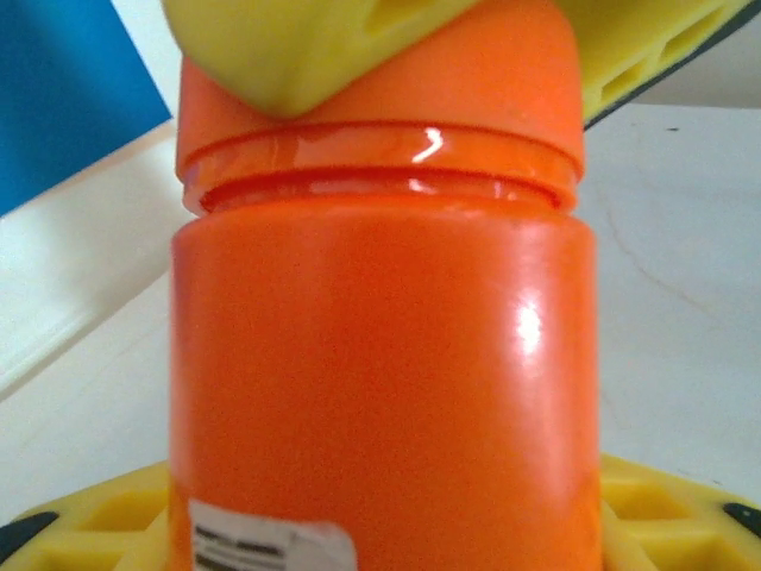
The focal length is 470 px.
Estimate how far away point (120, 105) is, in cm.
45.4
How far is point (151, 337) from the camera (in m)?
0.436
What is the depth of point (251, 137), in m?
0.055
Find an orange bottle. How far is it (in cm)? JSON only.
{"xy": [381, 394], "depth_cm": 4.8}
